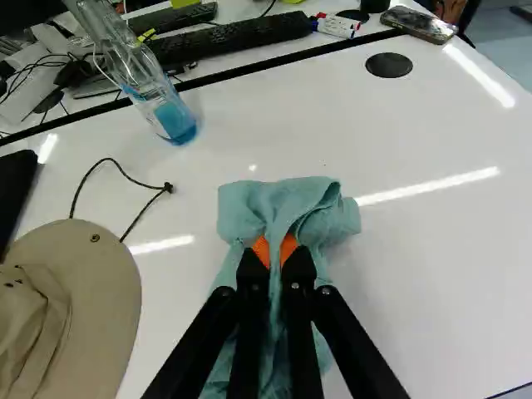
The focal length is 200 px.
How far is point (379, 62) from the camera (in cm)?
40.9
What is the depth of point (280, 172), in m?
0.317
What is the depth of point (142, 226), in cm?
30.4
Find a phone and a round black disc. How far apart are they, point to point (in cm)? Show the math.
Phone: at (420, 25), depth ≈ 43.2 cm
Round black disc: at (385, 64), depth ≈ 40.4 cm
Gap in the image plane ≈ 15.4 cm
Depth gap = 43.2 - 40.4 = 2.8 cm
Distance = √(gap in the image plane² + depth gap²) = √(15.4² + 2.8²) = 15.7 cm
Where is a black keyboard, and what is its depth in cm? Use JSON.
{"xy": [193, 46], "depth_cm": 47.5}
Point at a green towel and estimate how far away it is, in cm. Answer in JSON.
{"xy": [307, 207], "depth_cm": 16.9}
